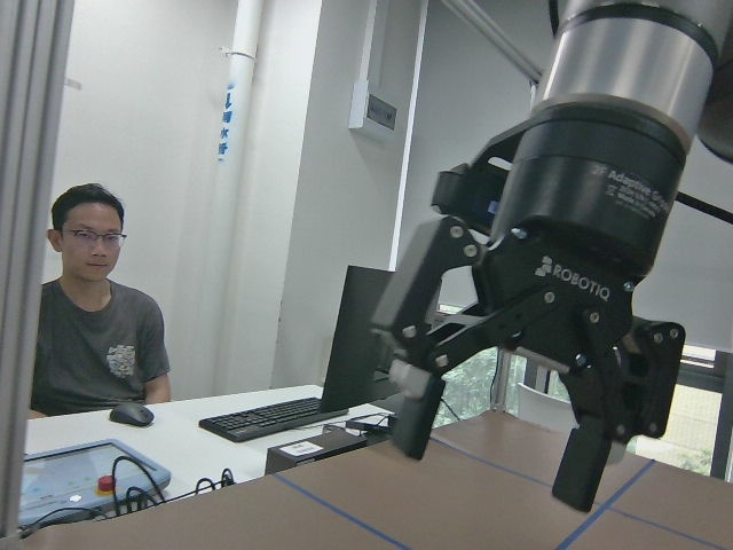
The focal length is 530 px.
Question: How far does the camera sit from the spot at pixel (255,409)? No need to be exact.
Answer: 57 in

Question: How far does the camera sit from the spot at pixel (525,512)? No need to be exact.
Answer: 33 in

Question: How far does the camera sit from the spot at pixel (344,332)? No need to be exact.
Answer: 43 in

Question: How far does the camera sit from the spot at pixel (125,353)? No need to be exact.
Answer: 64 in

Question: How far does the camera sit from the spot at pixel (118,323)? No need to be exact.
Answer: 64 in

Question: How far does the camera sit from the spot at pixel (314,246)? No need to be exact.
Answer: 103 in

